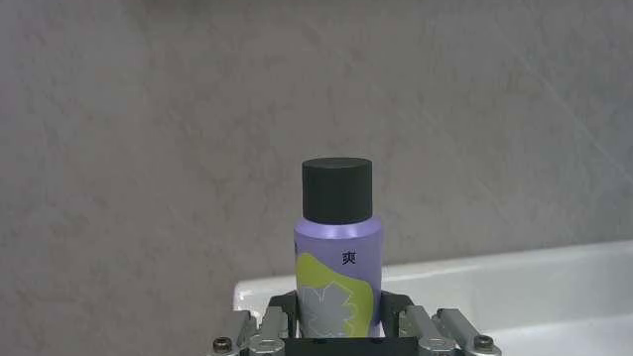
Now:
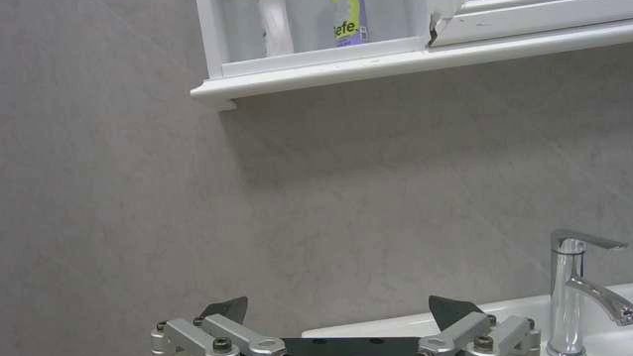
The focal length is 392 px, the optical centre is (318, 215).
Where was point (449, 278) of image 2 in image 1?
[494, 202]
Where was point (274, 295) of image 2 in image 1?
[190, 216]
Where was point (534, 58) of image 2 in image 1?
out of view
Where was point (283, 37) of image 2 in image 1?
out of view
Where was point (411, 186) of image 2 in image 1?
[445, 30]
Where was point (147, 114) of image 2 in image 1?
out of view
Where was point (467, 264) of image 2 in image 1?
[526, 180]
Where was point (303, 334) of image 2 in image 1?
[237, 287]
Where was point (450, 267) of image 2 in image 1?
[498, 184]
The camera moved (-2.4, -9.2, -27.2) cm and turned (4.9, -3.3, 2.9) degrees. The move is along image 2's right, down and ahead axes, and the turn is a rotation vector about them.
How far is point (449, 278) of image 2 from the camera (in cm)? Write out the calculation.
Match in image 1: (494, 202)
Lens distortion: small
With the camera's turn undone = (494, 202) rotated by (-4.9, 3.3, -2.9) degrees = (522, 226)
Parallax in x = 522 - 449 = 73 px
Pixels from centre = 522 - 318 = 204 px
Depth = (focal length * move right - pixels from centre * move ahead) / parallax = (392 * (-2.4) - 204 * (-27.2)) / 73 = (-940.8 - (-5548.8)) / 73 = 4608 / 73 = 63.1 cm
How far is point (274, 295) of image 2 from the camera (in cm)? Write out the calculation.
Match in image 1: (190, 216)
Lens distortion: small
With the camera's turn undone = (190, 216) rotated by (-4.9, 3.3, -2.9) degrees = (215, 255)
Parallax in x = 215 - 274 = -59 px
Pixels from centre = 215 - 318 = -103 px
Depth = (focal length * move right - pixels from centre * move ahead) / parallax = (392 * (-2.4) - (-103) * (-27.2)) / (-59) = (-940.8 - 2801.6) / (-59) = -3742.4 / (-59) = 63.4 cm
